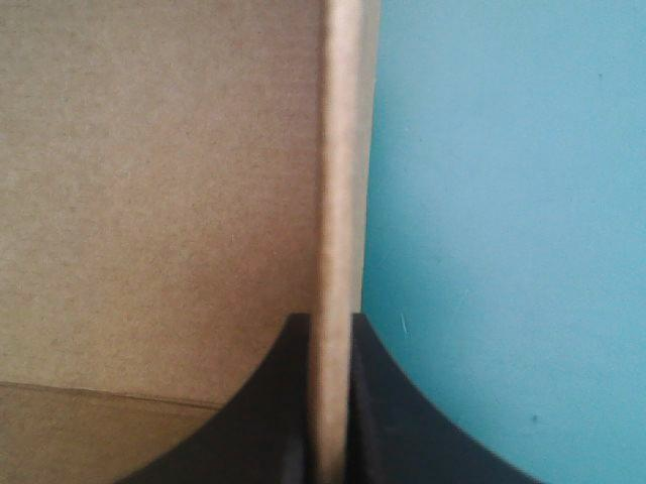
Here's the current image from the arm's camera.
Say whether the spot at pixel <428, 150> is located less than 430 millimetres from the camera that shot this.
yes
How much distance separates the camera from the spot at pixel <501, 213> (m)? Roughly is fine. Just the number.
0.25
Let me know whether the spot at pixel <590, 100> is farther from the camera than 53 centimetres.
no
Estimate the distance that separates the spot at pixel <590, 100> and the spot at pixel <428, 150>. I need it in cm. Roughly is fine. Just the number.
8
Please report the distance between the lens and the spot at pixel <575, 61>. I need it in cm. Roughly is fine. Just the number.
25
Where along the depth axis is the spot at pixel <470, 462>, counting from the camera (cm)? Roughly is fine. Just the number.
6
